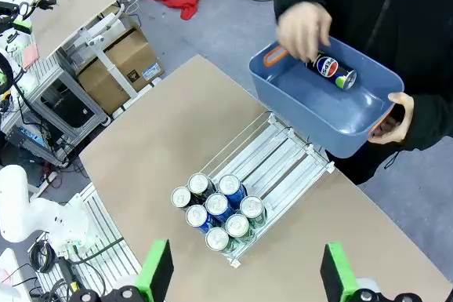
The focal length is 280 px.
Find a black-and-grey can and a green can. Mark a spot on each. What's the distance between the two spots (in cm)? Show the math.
Black-and-grey can: at (252, 208), depth ≈ 61.3 cm
Green can: at (238, 227), depth ≈ 60.1 cm
Difference in the image plane ≈ 5.1 cm
Depth difference = 61.3 - 60.1 = 1.2 cm
Distance = sqrt(difference in the image plane^2 + depth difference^2) = sqrt(5.1^2 + 1.2^2) = 5.2 cm
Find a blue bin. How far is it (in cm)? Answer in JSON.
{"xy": [349, 114], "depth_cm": 55.8}
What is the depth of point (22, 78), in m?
1.289
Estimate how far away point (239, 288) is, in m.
0.684
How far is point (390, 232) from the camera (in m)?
0.664
